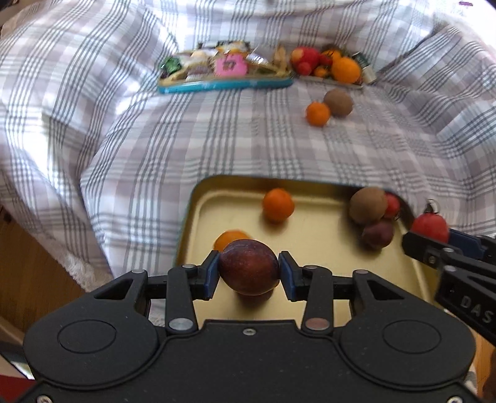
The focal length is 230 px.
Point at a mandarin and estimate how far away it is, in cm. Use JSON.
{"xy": [278, 205], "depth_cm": 26.8}
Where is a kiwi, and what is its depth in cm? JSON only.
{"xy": [369, 202], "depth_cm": 26.8}
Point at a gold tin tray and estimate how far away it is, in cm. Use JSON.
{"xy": [319, 234], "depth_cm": 28.2}
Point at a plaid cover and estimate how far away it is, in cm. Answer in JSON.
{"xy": [104, 160], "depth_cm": 32.9}
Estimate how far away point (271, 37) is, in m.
0.531
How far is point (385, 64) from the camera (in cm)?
49.5
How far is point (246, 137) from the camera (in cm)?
35.7
